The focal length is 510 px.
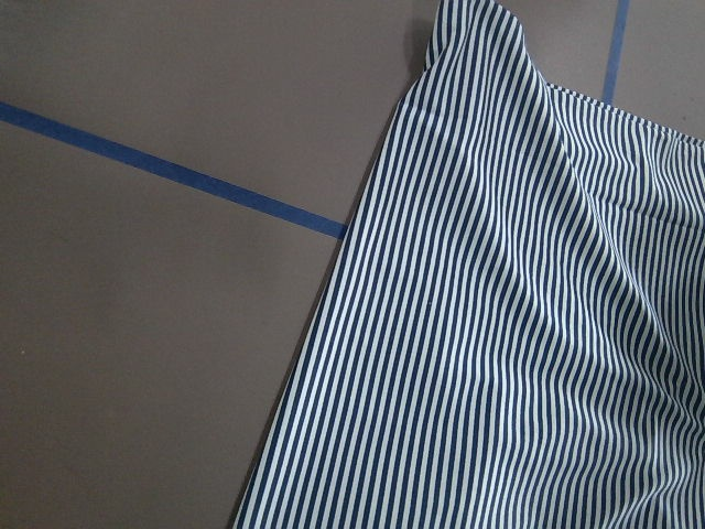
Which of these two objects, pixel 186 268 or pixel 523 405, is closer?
pixel 186 268

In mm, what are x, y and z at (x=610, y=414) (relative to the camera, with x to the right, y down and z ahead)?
(171, 98, 340)

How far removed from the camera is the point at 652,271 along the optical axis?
1.212 feet

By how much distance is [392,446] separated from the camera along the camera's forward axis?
0.989 ft

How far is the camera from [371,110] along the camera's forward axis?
0.34 metres

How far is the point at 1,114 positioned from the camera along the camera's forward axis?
0.28m

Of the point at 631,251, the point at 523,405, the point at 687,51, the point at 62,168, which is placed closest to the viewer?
the point at 62,168

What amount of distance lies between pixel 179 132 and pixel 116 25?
0.07m

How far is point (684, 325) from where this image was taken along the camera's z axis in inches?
14.49

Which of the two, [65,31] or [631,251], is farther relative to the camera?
[631,251]

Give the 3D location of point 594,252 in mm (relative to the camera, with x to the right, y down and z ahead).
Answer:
(166, -10, 353)

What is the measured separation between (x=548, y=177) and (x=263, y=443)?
0.824 ft

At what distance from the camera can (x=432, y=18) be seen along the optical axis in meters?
0.36

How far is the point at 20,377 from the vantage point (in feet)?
0.85

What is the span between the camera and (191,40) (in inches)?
12.20

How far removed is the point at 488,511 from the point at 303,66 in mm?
297

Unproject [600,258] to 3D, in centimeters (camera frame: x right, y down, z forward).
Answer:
(17.1, -0.6, 35.4)

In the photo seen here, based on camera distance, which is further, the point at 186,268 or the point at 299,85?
the point at 299,85

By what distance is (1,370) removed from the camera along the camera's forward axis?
0.26 metres

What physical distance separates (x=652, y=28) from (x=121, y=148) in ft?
1.35

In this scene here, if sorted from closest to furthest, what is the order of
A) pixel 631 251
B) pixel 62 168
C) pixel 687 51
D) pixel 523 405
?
pixel 62 168, pixel 523 405, pixel 631 251, pixel 687 51

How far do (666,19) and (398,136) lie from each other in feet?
0.89

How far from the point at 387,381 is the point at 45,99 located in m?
0.25
